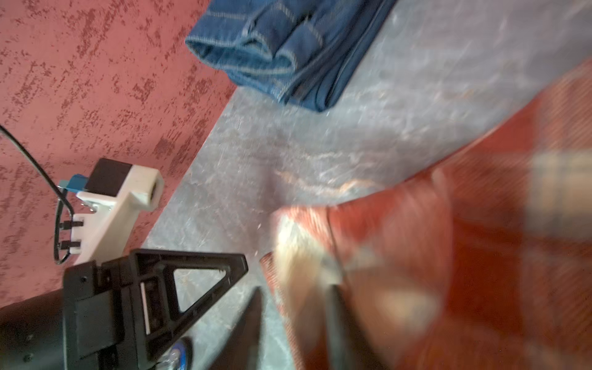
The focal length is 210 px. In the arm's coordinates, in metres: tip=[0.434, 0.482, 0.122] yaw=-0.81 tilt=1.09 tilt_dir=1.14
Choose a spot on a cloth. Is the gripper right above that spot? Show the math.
Cloth: pixel (288, 48)
Where the gripper would land: (361, 298)
Error right in the image: about -0.005 m
Error up in the image: about 0.194 m
Image right, in the arm's axes = (cos(yaw), sin(yaw)) = (cos(-0.81), sin(-0.81)) = (0.689, -0.724)
Image up, in the arm's axes = (-sin(yaw), cos(yaw)) = (0.724, 0.689)
Move = error right * image right + error up * image up = -0.005 * (0.689, -0.724) + 0.194 * (0.724, 0.689) = (0.137, 0.137) m
Target = tip + move = (0.434, 0.482) + (0.137, 0.137) = (0.571, 0.619) m
Length of the move = sqrt(0.137^2 + 0.137^2) = 0.194 m
Lined up (within 0.02 m)? 0.194 >= 0.02, so no
